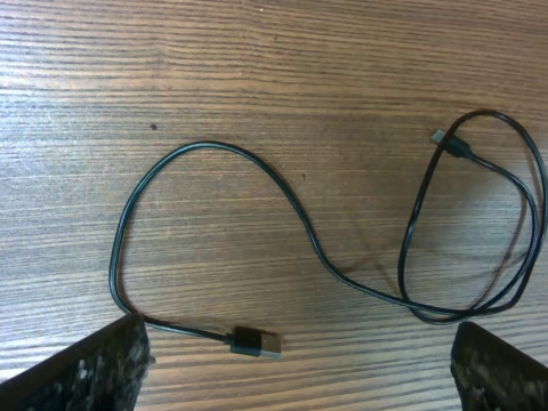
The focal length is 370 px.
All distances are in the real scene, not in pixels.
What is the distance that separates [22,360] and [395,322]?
8.20 inches

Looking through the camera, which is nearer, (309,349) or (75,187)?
(75,187)

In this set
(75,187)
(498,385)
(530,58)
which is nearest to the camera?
(498,385)

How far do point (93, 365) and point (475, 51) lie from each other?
0.236 meters

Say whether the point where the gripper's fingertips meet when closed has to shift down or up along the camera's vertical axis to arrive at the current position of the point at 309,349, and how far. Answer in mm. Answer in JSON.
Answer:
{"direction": "down", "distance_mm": 54}

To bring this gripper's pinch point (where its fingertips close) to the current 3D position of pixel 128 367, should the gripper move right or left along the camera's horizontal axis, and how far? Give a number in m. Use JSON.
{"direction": "left", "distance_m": 0.041}

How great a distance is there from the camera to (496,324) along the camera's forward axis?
0.244 meters

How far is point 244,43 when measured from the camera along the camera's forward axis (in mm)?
188

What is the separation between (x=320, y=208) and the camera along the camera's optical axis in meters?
0.209

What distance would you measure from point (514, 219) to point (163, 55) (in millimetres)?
232

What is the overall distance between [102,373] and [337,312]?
0.165 metres

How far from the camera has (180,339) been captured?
21.0 centimetres

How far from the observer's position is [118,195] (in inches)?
7.55

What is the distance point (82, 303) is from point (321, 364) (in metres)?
0.139

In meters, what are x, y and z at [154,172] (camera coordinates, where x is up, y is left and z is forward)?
(0.016, 0.059, 0.192)

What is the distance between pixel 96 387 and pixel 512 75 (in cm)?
25.4

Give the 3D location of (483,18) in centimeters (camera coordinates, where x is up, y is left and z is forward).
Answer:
(10.9, -12.2, 20.4)

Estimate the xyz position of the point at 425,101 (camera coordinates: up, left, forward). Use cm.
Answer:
(6.1, -8.8, 20.7)

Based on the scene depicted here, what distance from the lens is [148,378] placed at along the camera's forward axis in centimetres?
21.1

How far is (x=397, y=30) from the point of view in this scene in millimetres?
198

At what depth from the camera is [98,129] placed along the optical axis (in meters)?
0.185

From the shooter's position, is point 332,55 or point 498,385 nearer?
point 498,385

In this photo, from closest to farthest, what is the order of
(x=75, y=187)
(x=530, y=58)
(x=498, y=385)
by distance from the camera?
(x=498, y=385)
(x=75, y=187)
(x=530, y=58)

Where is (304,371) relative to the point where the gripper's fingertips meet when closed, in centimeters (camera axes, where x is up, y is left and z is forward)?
(-6.8, -1.2, 13.1)

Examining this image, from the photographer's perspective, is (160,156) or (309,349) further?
(309,349)

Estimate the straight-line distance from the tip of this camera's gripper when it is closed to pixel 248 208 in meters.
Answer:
0.115

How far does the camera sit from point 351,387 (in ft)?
0.767
